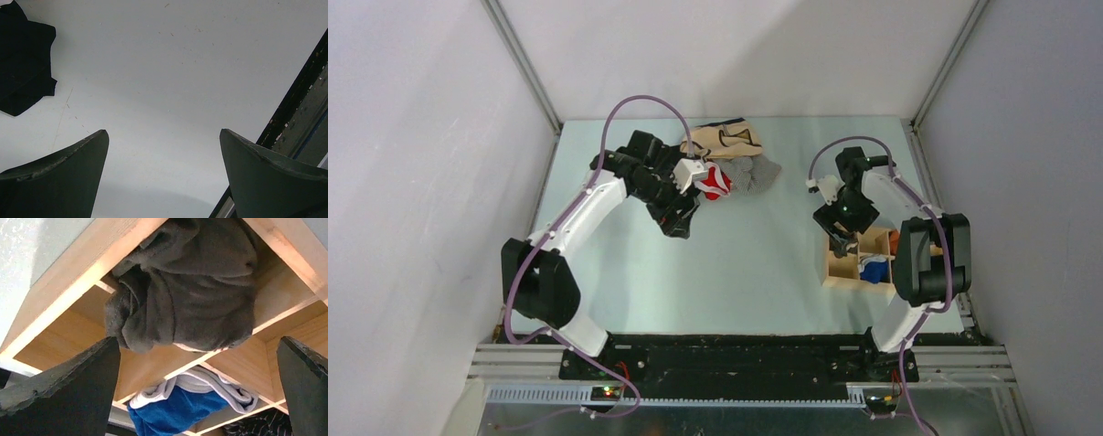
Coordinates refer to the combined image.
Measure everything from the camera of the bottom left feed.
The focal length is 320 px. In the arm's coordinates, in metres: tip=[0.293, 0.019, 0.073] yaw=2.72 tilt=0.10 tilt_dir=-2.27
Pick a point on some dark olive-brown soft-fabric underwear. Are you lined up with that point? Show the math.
Dark olive-brown soft-fabric underwear: at (187, 284)
Going straight down, the gripper lands at: (198, 342)
Error right in the picture ≈ -0.005 m
Error up in the picture ≈ 0.025 m
Picture right, in the arm's axes = (cos(yaw), sin(yaw)) = (cos(2.72), sin(2.72)) = (-0.912, 0.409)
Picture up, in the arm's axes = (-sin(yaw), cos(yaw)) = (-0.409, -0.912)
Move = error right × picture right + error up × picture up = -0.005 × (-0.912, 0.409) + 0.025 × (-0.409, -0.912) = (-0.006, -0.025) m
Target = tip + move = (0.293, 0.019) + (-0.006, -0.025) = (0.287, -0.006) m
Length of the move = √((-0.006)² + (-0.025)²) = 0.026 m
Lined up (within 0.02 m)? 0.026 ≥ 0.02, so no
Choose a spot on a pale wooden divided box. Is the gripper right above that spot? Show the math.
Pale wooden divided box: at (127, 222)
Going straight down, the gripper lands at: (198, 342)
Error right in the picture ≈ -0.026 m
Error up in the picture ≈ 0.053 m
Picture right, in the arm's axes = (cos(yaw), sin(yaw)) = (cos(2.72), sin(2.72)) = (-0.912, 0.409)
Picture up, in the arm's axes = (-sin(yaw), cos(yaw)) = (-0.409, -0.912)
Move = error right × picture right + error up × picture up = -0.026 × (-0.912, 0.409) + 0.053 × (-0.409, -0.912) = (0.002, -0.059) m
Target = tip + move = (0.293, 0.019) + (0.002, -0.059) = (0.295, -0.040) m
Length of the move = √(0.002² + (-0.059)²) = 0.059 m
Lined up (within 0.02 m)? 0.059 ≥ 0.02, so no
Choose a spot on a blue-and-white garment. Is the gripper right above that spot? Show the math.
Blue-and-white garment: at (179, 404)
Going straight down, the gripper lands at: (198, 342)
Error right in the picture ≈ -0.012 m
Error up in the picture ≈ -0.073 m
Picture right, in the arm's axes = (cos(yaw), sin(yaw)) = (cos(2.72), sin(2.72)) = (-0.912, 0.409)
Picture up, in the arm's axes = (-sin(yaw), cos(yaw)) = (-0.409, -0.912)
Move = error right × picture right + error up × picture up = -0.012 × (-0.912, 0.409) + (-0.073) × (-0.409, -0.912) = (0.041, 0.062) m
Target = tip + move = (0.293, 0.019) + (0.041, 0.062) = (0.334, 0.081) m
Length of the move = √(0.041² + 0.062²) = 0.074 m
Lined up (within 0.02 m)? 0.074 ≥ 0.02, so no
